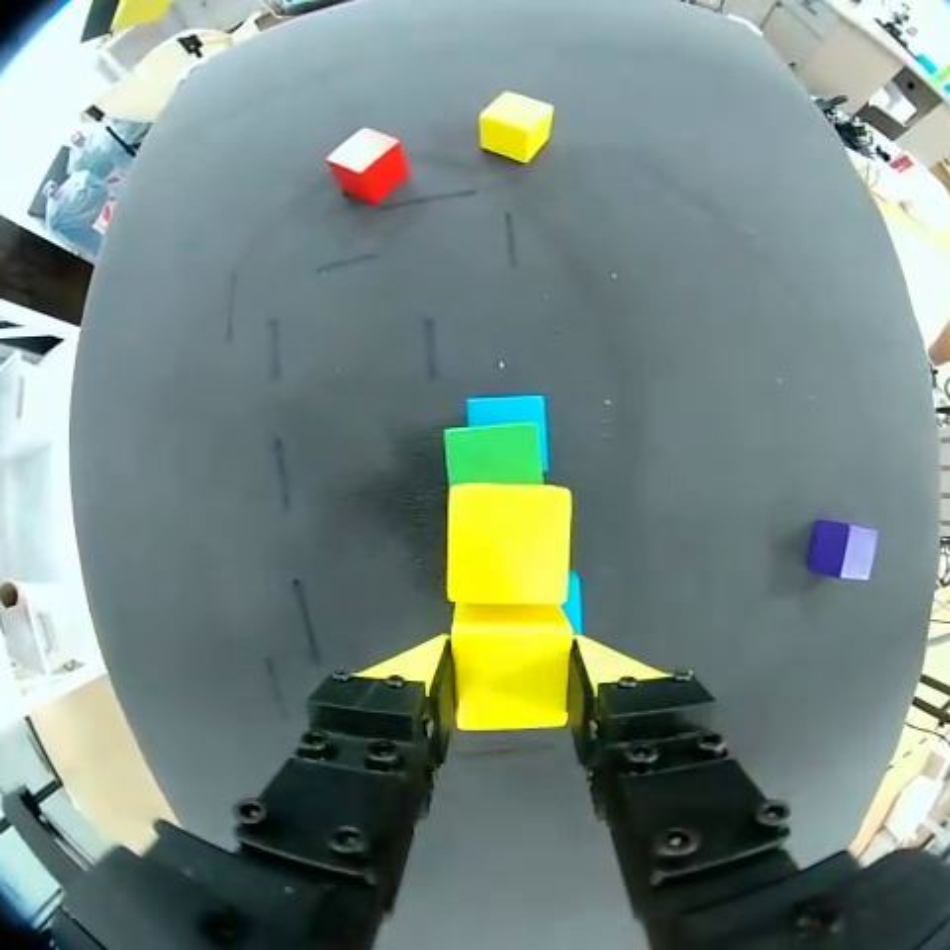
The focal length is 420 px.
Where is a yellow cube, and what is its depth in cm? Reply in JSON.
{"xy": [505, 529], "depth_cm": 9.9}
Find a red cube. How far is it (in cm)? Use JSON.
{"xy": [369, 163], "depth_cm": 15.6}
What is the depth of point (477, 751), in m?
0.19
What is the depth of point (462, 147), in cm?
18.7
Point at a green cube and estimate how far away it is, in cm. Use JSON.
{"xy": [483, 454], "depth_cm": 13.0}
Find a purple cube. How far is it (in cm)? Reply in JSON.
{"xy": [844, 545], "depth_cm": 16.8}
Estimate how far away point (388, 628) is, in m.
0.19
